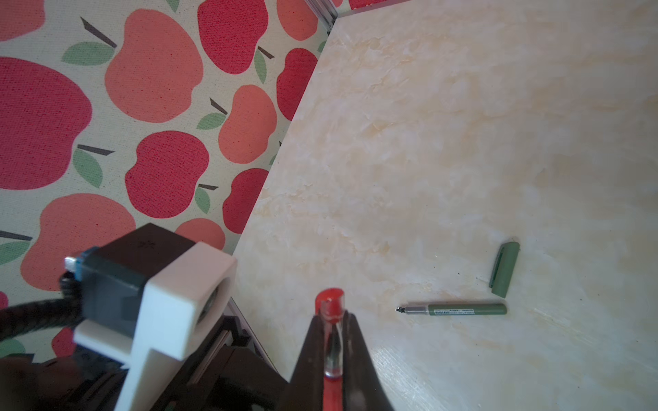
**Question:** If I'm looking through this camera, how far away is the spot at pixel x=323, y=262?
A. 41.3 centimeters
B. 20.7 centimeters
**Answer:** A

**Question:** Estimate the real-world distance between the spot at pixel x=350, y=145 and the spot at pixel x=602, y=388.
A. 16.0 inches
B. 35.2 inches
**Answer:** A

